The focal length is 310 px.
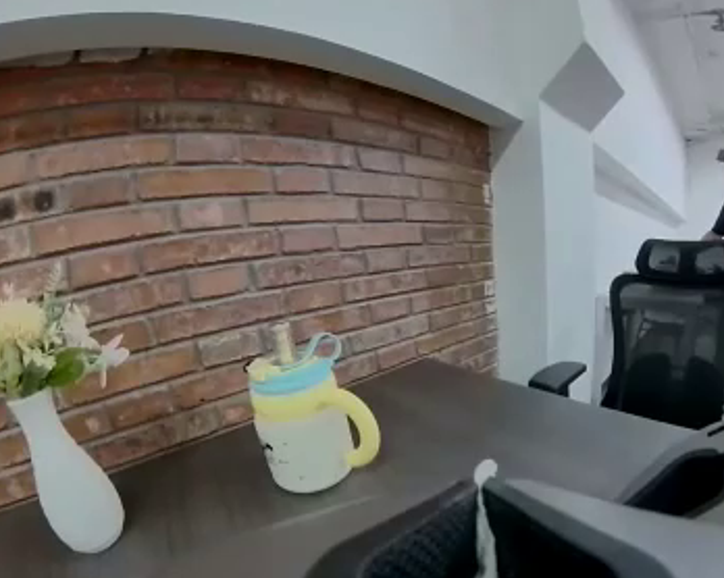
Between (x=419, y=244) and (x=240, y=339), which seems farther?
(x=419, y=244)

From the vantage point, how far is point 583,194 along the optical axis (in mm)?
913

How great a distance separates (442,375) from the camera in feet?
2.241

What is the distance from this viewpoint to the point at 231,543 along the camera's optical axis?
12.04 inches

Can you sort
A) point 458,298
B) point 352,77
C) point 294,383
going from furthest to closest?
point 458,298 > point 352,77 > point 294,383

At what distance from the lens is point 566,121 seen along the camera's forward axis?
0.848m

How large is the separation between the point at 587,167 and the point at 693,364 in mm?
809

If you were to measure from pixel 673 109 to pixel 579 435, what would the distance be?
474.1cm

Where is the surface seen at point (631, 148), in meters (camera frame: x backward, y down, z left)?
(-1.366, -0.933, -1.522)

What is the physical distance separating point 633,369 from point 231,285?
1175 millimetres

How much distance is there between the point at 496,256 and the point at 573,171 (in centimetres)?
40.4

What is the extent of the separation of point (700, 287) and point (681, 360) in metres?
0.259

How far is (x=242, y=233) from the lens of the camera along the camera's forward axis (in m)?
0.605

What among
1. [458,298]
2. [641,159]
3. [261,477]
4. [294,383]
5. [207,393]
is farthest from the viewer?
[641,159]

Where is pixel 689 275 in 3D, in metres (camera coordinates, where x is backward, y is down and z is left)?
(-0.656, -0.084, -1.033)

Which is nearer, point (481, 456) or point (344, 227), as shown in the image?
point (481, 456)

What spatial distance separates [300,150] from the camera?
2.136 feet

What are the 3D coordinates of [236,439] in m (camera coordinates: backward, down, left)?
(-0.542, 0.258, 0.238)

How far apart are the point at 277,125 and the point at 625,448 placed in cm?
82.7

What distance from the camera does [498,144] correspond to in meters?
0.905

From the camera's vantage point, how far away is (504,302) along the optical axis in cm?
96.1

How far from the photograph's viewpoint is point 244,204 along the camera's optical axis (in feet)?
1.987

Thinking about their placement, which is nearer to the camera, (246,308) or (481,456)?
(481,456)
